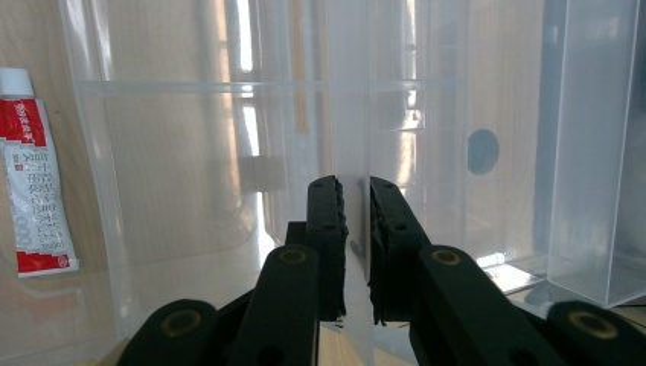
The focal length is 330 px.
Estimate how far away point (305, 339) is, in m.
0.050
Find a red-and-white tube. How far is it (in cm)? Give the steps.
Pixel: (31, 189)
Opposite edges: (20, 69), (48, 273)
Span in the image = sqrt((48 - 20)^2 + (273 - 69)^2) = 206 px
Physical span ≈ 13.6 cm
Distance = focal length * physical span / span in the image = 330 * 13.6 / 206 = 21.8 cm
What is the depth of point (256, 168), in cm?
27.1
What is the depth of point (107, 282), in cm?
24.4
